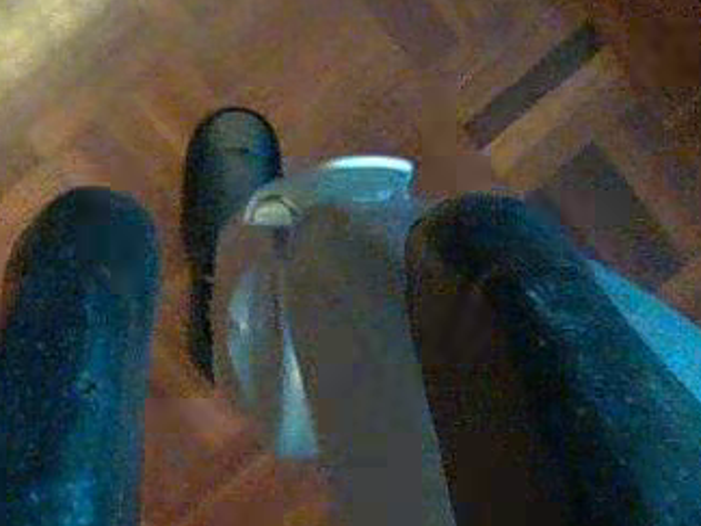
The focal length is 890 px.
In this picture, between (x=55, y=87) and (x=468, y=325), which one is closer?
(x=468, y=325)

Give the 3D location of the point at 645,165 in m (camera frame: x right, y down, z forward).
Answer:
(0.221, -0.075, 0.700)

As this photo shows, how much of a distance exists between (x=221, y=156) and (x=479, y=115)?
0.20 meters

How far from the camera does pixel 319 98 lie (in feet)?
2.08

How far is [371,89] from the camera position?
642 mm

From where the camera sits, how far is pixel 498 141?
672mm

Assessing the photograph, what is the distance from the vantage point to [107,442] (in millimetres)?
62

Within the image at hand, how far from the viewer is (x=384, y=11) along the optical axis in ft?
2.07

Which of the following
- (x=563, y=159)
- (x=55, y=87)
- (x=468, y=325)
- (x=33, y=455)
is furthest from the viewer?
(x=563, y=159)

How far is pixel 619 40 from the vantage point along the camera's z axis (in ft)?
2.21

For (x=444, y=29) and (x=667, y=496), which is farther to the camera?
(x=444, y=29)

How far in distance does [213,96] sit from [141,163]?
71 mm

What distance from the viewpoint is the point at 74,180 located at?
61.3 cm

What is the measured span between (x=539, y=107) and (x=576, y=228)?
98 millimetres

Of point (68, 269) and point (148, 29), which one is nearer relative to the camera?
point (68, 269)

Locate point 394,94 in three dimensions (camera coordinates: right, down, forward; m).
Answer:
(0.031, -0.124, 0.646)

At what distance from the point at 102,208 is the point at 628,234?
66.3 centimetres

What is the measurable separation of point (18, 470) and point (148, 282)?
33 millimetres

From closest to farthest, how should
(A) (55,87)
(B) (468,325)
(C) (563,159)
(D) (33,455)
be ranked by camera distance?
1. (D) (33,455)
2. (B) (468,325)
3. (A) (55,87)
4. (C) (563,159)

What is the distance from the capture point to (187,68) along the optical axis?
610mm

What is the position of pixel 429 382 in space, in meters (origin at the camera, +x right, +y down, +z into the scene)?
(0.008, 0.013, 0.104)

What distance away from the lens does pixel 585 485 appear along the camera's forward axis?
6.5 centimetres
